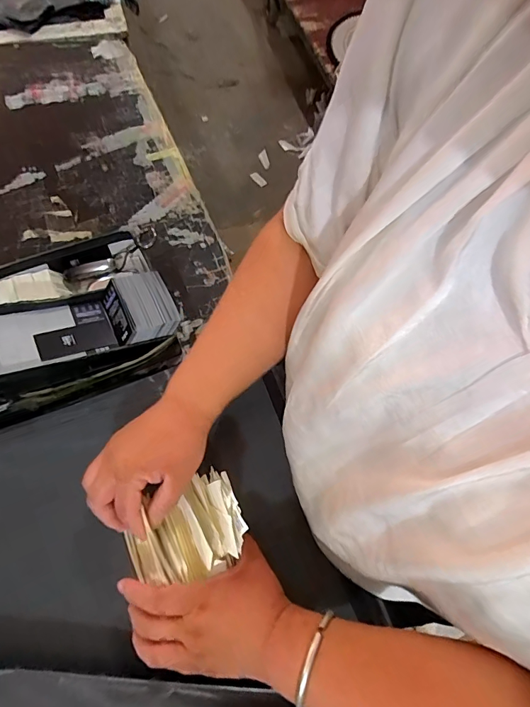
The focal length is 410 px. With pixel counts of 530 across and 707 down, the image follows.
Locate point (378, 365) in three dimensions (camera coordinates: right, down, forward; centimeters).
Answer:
(6.7, 0.7, 24.0)

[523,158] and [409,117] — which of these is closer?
[523,158]

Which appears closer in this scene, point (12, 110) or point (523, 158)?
point (523, 158)

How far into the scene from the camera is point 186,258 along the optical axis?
2.154 feet

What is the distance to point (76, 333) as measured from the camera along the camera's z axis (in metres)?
0.512

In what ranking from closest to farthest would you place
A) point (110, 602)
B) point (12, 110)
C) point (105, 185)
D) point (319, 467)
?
point (319, 467) → point (110, 602) → point (105, 185) → point (12, 110)

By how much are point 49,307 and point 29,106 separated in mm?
549

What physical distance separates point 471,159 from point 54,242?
65.6 cm

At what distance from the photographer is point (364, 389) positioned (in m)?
0.255

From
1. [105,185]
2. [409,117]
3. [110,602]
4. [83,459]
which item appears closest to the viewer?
[409,117]

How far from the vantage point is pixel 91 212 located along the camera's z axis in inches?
27.06

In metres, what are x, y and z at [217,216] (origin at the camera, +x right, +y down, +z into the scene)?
(-0.202, -0.587, 1.747)

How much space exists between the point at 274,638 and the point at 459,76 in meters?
0.396

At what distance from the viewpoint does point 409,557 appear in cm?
24.3

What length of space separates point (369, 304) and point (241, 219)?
1622 mm

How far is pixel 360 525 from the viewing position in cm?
30.4

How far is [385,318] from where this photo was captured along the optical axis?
0.229 meters

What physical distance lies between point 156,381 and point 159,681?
0.311 meters

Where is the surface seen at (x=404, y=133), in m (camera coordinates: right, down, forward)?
(0.074, -0.116, 0.215)

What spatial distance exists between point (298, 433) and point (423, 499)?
152mm

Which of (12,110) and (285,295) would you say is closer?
(285,295)

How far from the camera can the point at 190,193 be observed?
727mm

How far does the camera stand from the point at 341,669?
0.999ft
